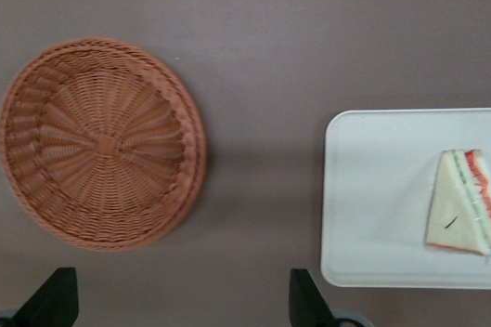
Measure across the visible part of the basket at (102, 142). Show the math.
Real size ≈ 29.1 cm
Opposite edges: (102, 38), (102, 249)
Size in pixels = 249 - 38 = 211 px
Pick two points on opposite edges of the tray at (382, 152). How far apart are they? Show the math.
Real size ≈ 26.4 cm
Opposite edges: (414, 110), (414, 286)
Size in pixels = 286 - 110 = 176 px
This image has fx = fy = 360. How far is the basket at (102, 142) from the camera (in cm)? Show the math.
Distance from the camera = focal length * real size / size in pixels = 360 * 29.1 / 211 = 49.6 cm
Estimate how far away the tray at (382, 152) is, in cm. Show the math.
Distance from the camera = focal length * real size / size in pixels = 360 * 26.4 / 176 = 54.0 cm
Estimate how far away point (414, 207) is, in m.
0.516
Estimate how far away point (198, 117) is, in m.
0.461
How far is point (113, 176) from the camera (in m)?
0.538
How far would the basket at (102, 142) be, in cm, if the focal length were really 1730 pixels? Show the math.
Distance from the camera = focal length * real size / size in pixels = 1730 * 29.1 / 211 = 238.6 cm
